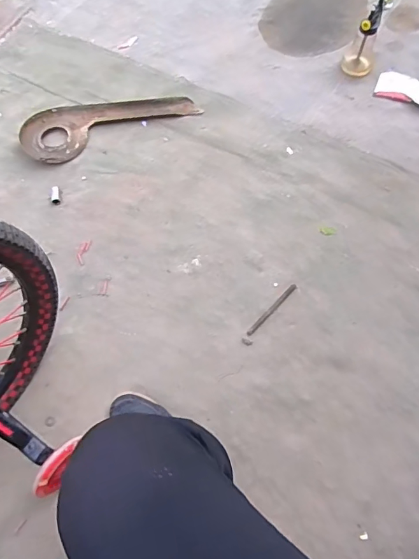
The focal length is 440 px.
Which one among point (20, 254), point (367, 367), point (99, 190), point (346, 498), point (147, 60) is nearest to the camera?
point (20, 254)

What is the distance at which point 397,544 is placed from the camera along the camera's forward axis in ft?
2.26

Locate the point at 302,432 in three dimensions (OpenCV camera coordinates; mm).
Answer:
(161, 265, 759)

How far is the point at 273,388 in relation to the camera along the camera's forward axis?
31.62 inches

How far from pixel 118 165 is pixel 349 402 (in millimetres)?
727

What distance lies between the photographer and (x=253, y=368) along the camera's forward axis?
82.2 cm

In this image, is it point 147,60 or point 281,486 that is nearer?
point 281,486

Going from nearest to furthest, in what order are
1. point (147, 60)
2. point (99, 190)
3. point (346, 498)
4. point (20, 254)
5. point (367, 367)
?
1. point (20, 254)
2. point (346, 498)
3. point (367, 367)
4. point (99, 190)
5. point (147, 60)

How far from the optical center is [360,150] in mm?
1009

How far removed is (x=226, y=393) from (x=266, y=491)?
6.98 inches

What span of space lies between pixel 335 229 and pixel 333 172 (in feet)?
0.48

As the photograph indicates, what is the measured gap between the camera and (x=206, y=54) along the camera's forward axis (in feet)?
3.88

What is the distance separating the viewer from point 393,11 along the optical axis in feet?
3.93

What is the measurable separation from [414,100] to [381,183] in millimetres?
278

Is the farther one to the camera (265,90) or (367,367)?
(265,90)

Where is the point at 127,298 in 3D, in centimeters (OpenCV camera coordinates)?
(-16.9, 4.0, 90.7)

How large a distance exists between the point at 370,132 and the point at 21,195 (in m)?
0.84

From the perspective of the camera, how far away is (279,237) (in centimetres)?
92.5

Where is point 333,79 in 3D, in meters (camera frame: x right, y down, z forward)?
(0.313, -0.506, 1.107)

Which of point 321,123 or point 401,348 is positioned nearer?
point 401,348

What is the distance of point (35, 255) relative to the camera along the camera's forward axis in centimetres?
67.2

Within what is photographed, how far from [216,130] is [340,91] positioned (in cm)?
33.0

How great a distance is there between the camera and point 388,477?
0.73m
